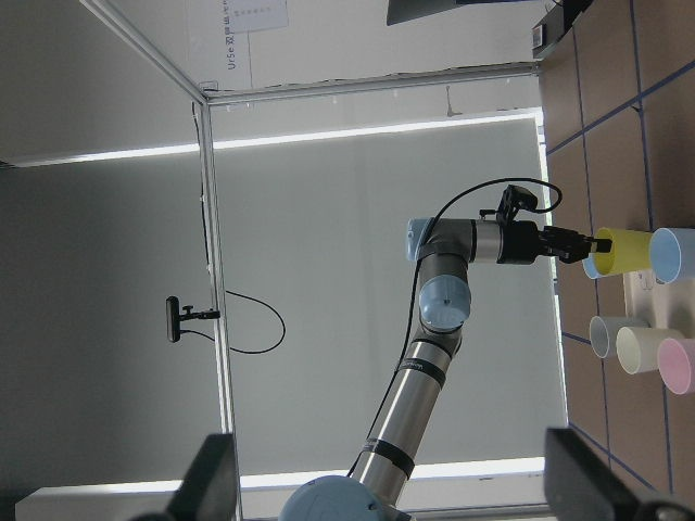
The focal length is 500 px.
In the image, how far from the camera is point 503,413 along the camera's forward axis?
7.556ft

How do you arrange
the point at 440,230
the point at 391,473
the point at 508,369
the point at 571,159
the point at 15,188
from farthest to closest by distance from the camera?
the point at 15,188
the point at 508,369
the point at 571,159
the point at 440,230
the point at 391,473

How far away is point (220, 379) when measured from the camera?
1.307 meters

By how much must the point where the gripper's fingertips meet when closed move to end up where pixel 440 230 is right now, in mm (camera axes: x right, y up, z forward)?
(129, 103, 652)

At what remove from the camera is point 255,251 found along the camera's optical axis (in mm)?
2413

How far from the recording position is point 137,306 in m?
2.425

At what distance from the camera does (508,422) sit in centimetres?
230.1

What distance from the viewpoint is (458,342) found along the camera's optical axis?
828mm

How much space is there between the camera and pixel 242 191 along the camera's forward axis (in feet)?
7.929

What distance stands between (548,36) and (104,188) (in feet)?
6.825

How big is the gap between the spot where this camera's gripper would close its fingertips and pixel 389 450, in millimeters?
579

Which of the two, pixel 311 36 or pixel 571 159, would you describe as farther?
pixel 311 36

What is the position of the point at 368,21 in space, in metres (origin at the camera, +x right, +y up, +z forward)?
(0.072, 1.133, 2.404)

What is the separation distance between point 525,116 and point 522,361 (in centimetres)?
112.4

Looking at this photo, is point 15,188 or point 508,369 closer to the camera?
point 508,369

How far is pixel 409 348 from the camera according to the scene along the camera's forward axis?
2.666 feet

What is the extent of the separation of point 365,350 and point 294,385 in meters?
0.380

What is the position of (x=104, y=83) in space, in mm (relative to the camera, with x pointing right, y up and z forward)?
(-1205, 845, 2423)

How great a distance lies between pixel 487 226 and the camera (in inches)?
32.14

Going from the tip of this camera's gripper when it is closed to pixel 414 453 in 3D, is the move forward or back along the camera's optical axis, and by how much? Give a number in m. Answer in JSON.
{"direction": "forward", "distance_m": 0.555}

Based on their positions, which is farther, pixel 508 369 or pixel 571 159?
pixel 508 369

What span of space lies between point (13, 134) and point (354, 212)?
1.738 m

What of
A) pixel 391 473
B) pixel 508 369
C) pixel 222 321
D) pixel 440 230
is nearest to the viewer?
pixel 391 473

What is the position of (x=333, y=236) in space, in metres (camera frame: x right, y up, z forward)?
(-0.094, 0.101, 2.376)

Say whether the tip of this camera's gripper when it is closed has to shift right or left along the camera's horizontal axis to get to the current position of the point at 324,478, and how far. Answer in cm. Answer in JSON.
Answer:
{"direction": "left", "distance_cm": 4.3}

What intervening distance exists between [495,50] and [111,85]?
72.71 inches

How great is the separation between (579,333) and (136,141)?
2.127 m
